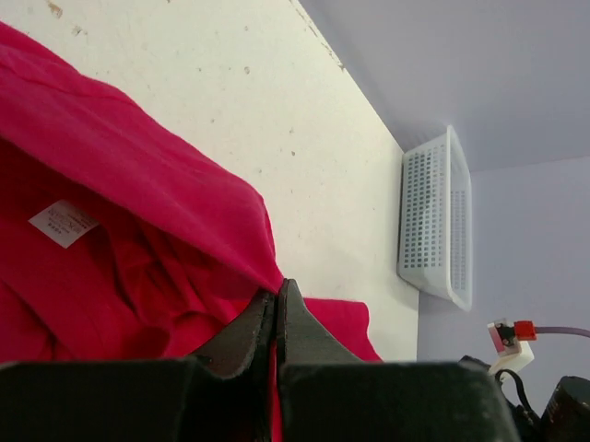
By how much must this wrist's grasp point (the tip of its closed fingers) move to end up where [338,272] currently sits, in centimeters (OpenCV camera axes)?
(6.2, 4.4, 36.2)

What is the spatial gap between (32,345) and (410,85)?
24.92 inches

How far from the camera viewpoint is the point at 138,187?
187 millimetres

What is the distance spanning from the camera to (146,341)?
22.3cm

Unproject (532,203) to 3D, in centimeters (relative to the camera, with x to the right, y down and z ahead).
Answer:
(53.0, -4.6, 81.6)

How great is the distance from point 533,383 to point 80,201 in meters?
0.85

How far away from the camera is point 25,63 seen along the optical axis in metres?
0.19

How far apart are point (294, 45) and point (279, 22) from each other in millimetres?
33

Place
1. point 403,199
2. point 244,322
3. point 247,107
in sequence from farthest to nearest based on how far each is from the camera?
point 403,199, point 247,107, point 244,322

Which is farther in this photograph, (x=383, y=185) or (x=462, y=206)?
(x=462, y=206)

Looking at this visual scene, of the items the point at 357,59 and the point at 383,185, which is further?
the point at 383,185

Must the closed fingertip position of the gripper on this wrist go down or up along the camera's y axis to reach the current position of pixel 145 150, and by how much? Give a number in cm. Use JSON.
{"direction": "up", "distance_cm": 7.0}

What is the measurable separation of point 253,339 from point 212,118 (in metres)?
0.28

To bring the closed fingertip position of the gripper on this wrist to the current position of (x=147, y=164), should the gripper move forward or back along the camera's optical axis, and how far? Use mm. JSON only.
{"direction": "forward", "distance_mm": 64}

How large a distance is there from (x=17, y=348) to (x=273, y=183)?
269 millimetres

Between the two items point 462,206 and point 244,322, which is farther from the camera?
point 462,206

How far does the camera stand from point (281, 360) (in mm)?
74

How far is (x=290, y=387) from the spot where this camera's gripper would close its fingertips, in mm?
115

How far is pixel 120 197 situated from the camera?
0.595ft

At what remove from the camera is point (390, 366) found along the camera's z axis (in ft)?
0.11

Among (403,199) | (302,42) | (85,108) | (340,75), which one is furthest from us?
(403,199)

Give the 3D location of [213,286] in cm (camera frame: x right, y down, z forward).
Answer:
(-6.1, 4.4, 25.0)

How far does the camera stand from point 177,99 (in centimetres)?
29.9

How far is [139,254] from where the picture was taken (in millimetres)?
227

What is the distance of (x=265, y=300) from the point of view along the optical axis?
116mm

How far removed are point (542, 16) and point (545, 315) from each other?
22.33 inches

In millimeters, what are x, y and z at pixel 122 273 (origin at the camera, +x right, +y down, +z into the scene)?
(-109, 30, 217)
